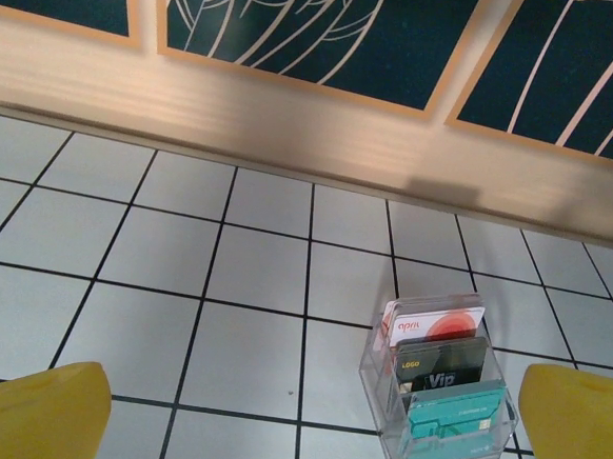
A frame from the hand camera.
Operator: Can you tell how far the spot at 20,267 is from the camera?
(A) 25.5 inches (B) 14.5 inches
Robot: (B) 14.5 inches
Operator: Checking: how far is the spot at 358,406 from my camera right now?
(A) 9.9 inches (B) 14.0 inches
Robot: (B) 14.0 inches
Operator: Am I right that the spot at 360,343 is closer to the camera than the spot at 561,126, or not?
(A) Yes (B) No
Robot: (A) Yes
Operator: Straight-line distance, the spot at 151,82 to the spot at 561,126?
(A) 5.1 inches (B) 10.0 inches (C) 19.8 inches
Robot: (C) 19.8 inches
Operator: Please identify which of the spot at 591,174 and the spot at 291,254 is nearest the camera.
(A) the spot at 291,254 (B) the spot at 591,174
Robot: (A) the spot at 291,254
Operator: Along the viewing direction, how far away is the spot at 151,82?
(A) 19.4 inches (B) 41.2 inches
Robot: (A) 19.4 inches
